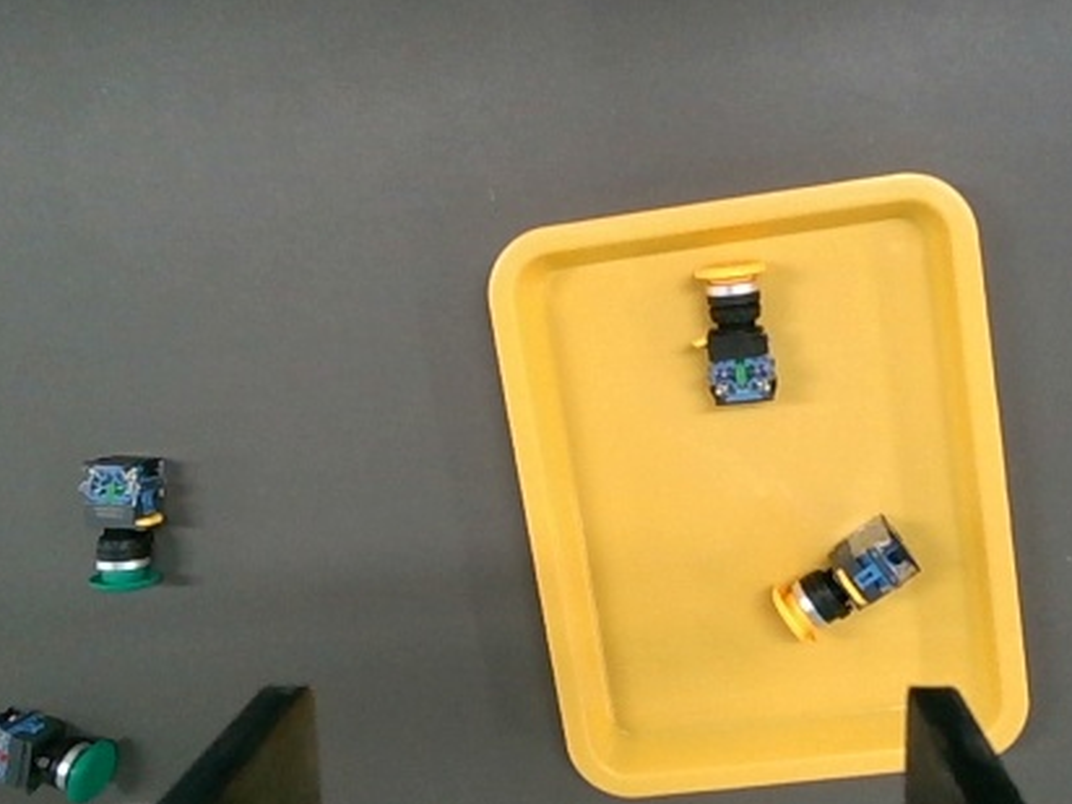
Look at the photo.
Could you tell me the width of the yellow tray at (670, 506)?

Approximately 262 millimeters.

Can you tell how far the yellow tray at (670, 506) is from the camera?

Approximately 589 millimeters.

